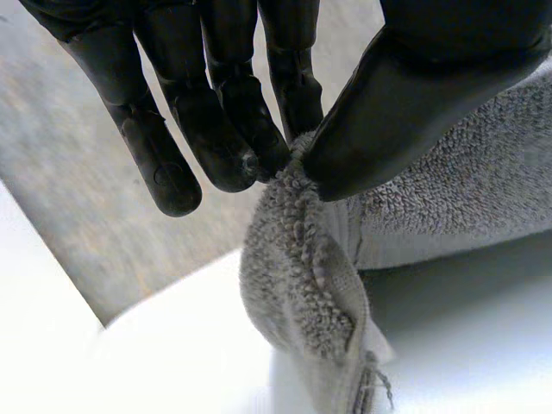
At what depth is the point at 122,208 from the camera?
55.1 centimetres

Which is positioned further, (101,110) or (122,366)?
(101,110)

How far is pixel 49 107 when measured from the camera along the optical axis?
50.6 centimetres

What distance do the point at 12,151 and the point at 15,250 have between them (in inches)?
6.32

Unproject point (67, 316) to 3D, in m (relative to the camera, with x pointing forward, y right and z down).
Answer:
(0.481, -0.299, 0.152)

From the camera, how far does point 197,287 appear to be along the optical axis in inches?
20.33

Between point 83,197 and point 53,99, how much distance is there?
0.153 meters

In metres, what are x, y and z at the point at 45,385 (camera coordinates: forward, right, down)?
(0.375, -0.258, 0.196)

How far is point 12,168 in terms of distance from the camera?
0.507 metres

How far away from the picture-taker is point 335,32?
58.5cm

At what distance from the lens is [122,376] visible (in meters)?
0.371

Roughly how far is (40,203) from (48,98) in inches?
6.35

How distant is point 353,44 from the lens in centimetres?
59.5

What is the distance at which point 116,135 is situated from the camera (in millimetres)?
533

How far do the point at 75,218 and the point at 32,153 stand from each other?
0.114 m

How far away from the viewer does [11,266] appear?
42.7cm

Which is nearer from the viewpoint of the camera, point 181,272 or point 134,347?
point 134,347

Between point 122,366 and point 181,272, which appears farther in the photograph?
point 181,272

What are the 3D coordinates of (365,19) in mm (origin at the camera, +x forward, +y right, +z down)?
(593, 156, -336)

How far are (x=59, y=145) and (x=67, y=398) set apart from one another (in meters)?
0.355

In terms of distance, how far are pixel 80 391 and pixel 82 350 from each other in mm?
89
